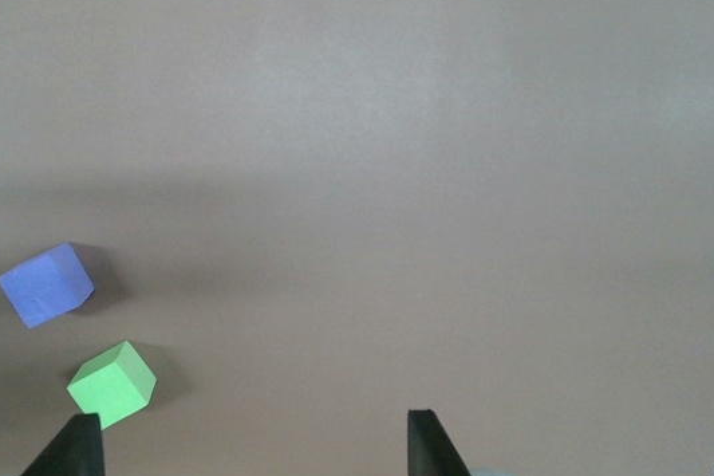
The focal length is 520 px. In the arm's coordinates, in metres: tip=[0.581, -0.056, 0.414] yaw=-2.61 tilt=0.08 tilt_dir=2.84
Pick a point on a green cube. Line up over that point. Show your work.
Green cube: pixel (111, 384)
Spot straight below the gripper: (258, 218)
Gap right in the picture ≈ -0.155 m
Gap up in the picture ≈ -0.159 m
Picture right, in the arm's axes = (cos(yaw), sin(yaw)) = (cos(-2.61), sin(-2.61)) = (-0.862, -0.507)
Picture up, in the arm's axes = (-sin(yaw), cos(yaw)) = (0.507, -0.862)
Move = gap right × picture right + gap up × picture up = -0.155 × (-0.862, -0.507) + (-0.159) × (0.507, -0.862) = (0.053, 0.216) m
Goal = tip + move = (0.581, -0.056) + (0.053, 0.216) = (0.634, 0.160) m
Distance to move = √(0.053² + 0.216²) = 0.222 m
Lined up before moving (within 0.02 m)? 0.222 ≥ 0.02, so no
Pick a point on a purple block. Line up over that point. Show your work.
Purple block: pixel (46, 283)
Spot straight below the gripper: (258, 218)
Gap right in the picture ≈ -0.210 m
Gap up in the picture ≈ -0.049 m
Picture right, in the arm's axes = (cos(yaw), sin(yaw)) = (cos(-2.61), sin(-2.61)) = (-0.862, -0.507)
Picture up, in the arm's axes = (-sin(yaw), cos(yaw)) = (0.507, -0.862)
Move = gap right × picture right + gap up × picture up = -0.210 × (-0.862, -0.507) + (-0.049) × (0.507, -0.862) = (0.156, 0.149) m
Goal = tip + move = (0.581, -0.056) + (0.156, 0.149) = (0.737, 0.093) m
Distance to move = √(0.156² + 0.149²) = 0.216 m
Lined up before moving (within 0.02 m)? 0.216 ≥ 0.02, so no
